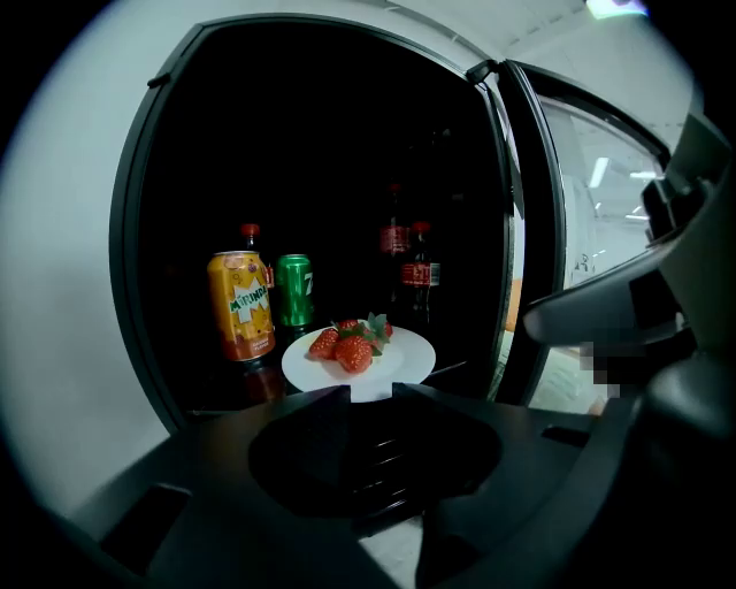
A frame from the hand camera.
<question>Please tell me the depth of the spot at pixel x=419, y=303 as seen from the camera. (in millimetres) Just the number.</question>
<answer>248</answer>
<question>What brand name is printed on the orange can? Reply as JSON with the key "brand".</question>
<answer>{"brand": "Mirinda"}</answer>
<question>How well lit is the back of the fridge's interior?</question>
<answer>Very dark, almost black</answer>
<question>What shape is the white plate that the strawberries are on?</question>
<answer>Round and flat</answer>
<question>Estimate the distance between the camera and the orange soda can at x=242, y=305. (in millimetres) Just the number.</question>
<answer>139</answer>
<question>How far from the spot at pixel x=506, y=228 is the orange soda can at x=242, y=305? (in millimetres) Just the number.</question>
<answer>303</answer>
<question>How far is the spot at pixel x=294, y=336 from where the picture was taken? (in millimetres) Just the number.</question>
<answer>221</answer>
